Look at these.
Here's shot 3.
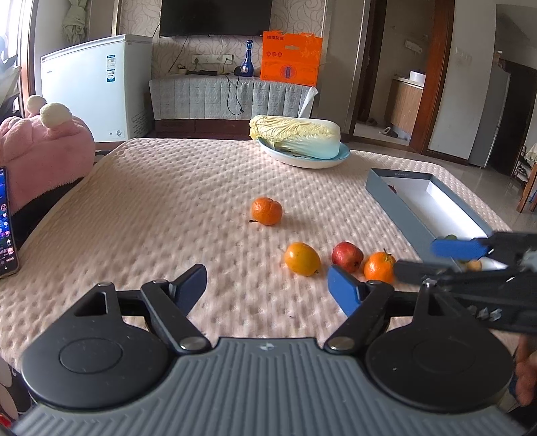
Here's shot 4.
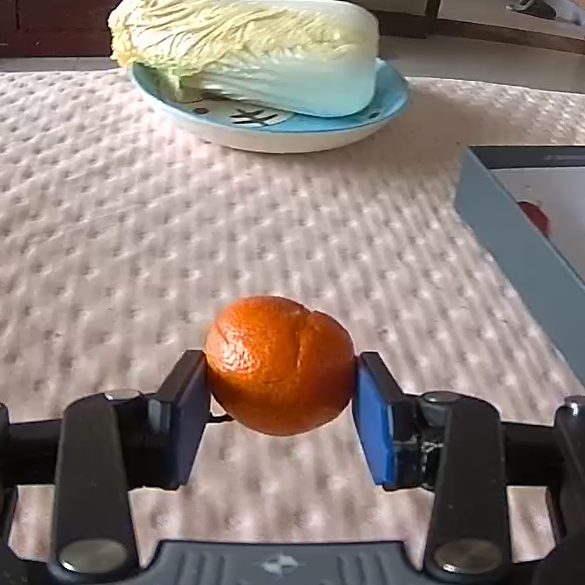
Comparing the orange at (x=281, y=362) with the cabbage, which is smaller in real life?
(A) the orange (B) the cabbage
A
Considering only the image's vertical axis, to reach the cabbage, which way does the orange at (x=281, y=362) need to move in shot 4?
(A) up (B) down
A
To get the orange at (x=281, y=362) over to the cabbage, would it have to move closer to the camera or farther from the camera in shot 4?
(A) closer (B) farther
B
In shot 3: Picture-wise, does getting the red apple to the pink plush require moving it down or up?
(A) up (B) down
A
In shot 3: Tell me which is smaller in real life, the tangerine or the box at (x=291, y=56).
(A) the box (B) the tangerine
B
